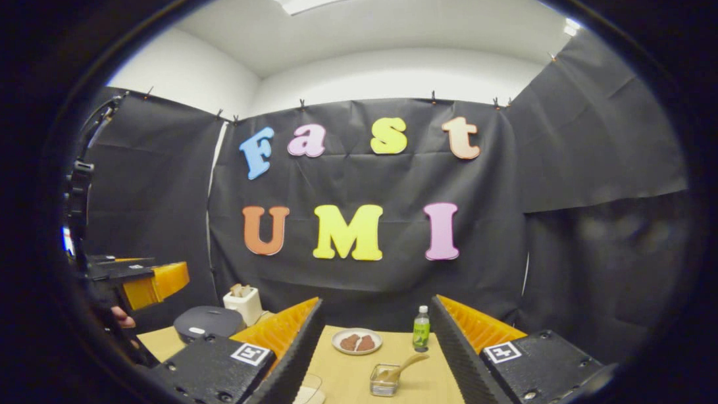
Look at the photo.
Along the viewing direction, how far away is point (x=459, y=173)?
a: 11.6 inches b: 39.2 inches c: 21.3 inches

b: 39.2 inches

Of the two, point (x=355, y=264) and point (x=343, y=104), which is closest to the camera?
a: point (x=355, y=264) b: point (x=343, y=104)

a: point (x=355, y=264)

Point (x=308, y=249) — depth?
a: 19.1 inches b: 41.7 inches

b: 41.7 inches

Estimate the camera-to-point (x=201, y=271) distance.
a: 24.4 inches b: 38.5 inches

b: 38.5 inches

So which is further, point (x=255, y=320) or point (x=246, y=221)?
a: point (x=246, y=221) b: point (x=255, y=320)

a: point (x=246, y=221)

